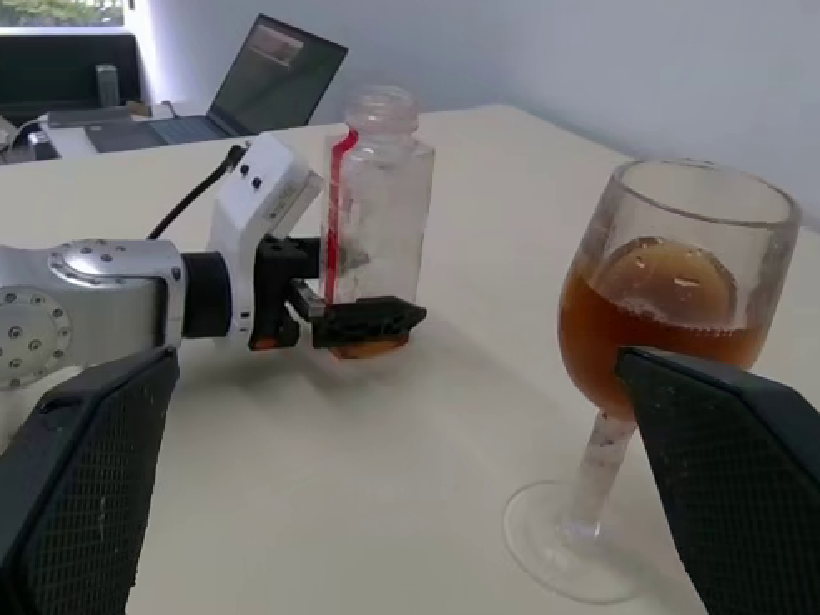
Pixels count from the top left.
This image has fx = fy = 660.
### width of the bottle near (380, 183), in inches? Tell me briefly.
The physical width of the bottle near (380, 183) comes out to 2.4 inches.

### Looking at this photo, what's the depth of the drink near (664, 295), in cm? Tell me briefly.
Seen from the camera, the drink near (664, 295) lies at a depth of 21.3 centimetres.

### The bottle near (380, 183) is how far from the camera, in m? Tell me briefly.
The range from the camera to the bottle near (380, 183) is 0.354 metres.

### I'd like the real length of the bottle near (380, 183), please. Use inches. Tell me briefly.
The longest measurement of the bottle near (380, 183) is around 4.6 inches.

